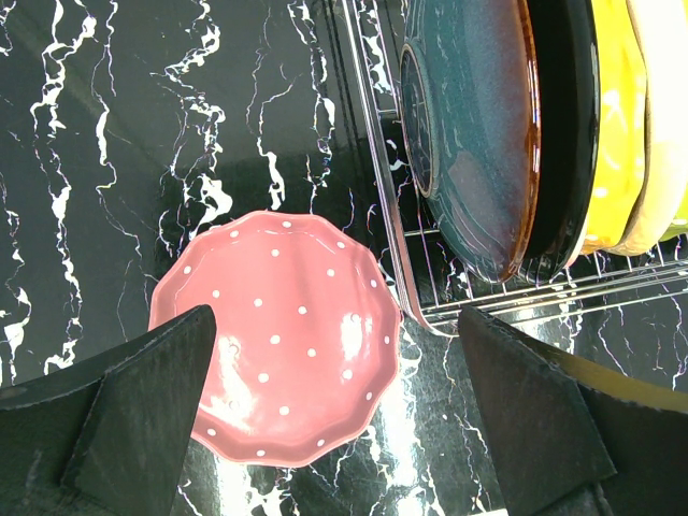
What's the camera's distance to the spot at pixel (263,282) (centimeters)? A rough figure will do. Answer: 34 centimeters
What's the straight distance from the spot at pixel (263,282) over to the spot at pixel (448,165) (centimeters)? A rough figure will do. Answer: 18 centimeters
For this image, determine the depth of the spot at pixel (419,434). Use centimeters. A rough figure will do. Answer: 35 centimeters
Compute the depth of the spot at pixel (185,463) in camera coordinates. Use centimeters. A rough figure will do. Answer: 33 centimeters
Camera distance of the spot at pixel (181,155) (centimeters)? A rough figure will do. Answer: 36 centimeters
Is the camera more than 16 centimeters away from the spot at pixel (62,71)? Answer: yes
